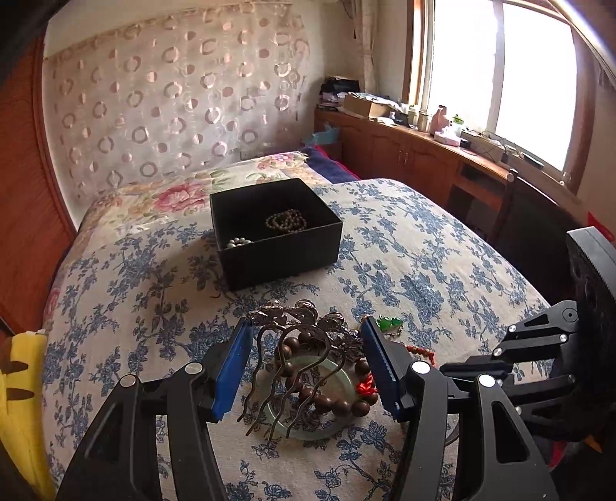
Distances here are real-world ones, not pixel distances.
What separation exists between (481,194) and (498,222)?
459 millimetres

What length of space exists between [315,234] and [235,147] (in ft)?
6.671

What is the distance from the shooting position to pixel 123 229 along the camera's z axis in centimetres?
79.4

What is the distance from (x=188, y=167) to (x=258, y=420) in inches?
83.67

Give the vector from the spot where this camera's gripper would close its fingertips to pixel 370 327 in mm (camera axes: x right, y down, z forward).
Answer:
(30, -3, -23)

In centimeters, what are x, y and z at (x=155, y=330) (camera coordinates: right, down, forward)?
(-15.3, 6.9, 19.6)

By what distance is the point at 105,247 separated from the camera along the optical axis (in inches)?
11.30

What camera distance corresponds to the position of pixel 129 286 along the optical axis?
0.234 meters

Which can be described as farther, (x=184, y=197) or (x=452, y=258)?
(x=184, y=197)

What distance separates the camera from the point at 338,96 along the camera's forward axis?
68.60 inches

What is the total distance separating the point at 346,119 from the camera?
1674 mm

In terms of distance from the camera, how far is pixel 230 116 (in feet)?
5.462

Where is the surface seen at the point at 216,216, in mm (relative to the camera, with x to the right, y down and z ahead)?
(-119, -60, 291)

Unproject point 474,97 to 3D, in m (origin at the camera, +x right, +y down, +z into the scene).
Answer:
(1.212, -1.196, 1.071)

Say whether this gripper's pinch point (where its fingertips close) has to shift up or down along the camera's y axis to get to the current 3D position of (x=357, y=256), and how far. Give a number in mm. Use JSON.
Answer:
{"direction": "up", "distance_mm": 42}

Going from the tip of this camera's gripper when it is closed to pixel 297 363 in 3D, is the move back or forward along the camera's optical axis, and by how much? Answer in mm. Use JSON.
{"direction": "forward", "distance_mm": 50}

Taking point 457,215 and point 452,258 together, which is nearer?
point 452,258

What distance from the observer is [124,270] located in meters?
0.254

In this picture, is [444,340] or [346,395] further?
[444,340]

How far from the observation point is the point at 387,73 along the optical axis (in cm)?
150.9

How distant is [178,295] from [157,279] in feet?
0.150

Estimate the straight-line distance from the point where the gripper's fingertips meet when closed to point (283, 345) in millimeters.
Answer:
59

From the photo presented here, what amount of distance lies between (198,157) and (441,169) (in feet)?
6.152

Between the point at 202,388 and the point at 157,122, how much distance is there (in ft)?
6.887

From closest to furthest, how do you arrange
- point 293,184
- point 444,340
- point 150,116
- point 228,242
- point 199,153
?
point 444,340 → point 228,242 → point 293,184 → point 150,116 → point 199,153

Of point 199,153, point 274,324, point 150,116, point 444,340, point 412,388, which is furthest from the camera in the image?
point 199,153

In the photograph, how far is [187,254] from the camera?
282mm
